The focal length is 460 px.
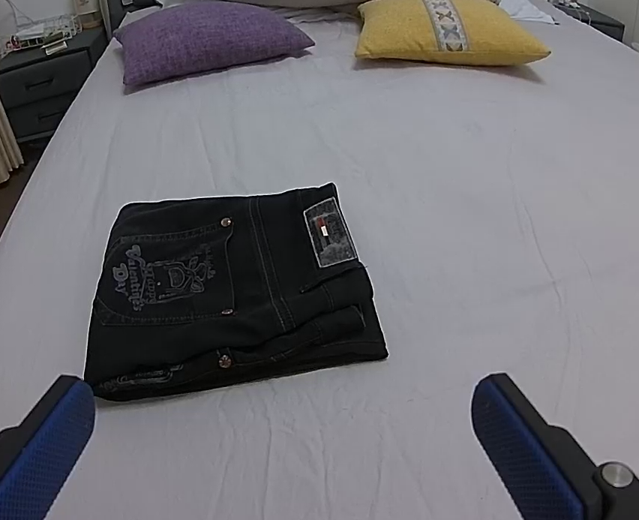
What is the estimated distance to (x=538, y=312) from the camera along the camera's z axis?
0.427 m

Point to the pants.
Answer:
(232,293)

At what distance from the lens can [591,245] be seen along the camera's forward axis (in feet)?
1.659

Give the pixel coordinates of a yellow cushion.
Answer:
(446, 31)

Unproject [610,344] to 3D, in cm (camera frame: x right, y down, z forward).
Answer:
(29.0, 8.6, 39.0)

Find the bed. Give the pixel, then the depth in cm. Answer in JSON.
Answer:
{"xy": [544, 248], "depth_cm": 50.3}

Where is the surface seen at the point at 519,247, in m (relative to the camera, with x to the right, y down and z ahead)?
(0.234, -0.013, 0.505)

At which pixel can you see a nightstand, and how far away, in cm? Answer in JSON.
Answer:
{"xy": [41, 83], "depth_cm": 189.5}

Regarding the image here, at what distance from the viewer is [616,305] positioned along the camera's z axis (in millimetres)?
429

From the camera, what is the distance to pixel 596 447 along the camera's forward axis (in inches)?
12.18

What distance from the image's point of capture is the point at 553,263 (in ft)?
1.580

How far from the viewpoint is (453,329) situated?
418 mm

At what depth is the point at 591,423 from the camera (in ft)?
1.074

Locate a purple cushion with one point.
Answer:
(206,42)

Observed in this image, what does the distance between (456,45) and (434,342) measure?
0.833 meters

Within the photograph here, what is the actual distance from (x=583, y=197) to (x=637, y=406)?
1.144 ft

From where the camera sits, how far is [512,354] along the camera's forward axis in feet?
1.283

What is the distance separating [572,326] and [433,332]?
14.8 cm
